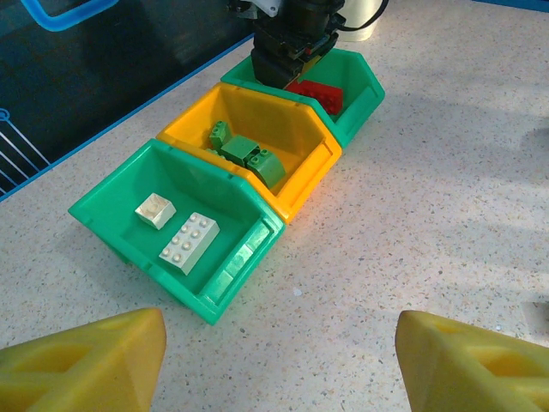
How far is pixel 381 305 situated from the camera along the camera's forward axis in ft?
1.010

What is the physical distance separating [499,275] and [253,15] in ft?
1.245

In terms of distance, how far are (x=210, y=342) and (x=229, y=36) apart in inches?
23.19

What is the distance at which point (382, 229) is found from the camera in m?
0.356

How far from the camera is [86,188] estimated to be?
0.467 metres

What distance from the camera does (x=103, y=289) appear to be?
0.362m

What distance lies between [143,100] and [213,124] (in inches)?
9.43

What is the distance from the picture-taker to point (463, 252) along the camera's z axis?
1.068ft

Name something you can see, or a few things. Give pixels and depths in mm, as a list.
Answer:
- containers (240,257): 314 mm

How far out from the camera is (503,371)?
69mm

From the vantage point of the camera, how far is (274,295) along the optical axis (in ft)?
1.081

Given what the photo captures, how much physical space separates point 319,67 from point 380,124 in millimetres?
116

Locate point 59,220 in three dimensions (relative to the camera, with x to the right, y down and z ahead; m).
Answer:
(-0.284, 0.019, 0.437)

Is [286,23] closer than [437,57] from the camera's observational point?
Yes

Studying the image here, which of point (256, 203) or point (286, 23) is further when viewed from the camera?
point (286, 23)

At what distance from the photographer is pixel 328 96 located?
45.8 cm

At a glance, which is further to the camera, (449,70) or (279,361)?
(449,70)

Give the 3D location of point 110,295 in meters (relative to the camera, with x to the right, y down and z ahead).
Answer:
(-0.177, 0.097, 0.357)
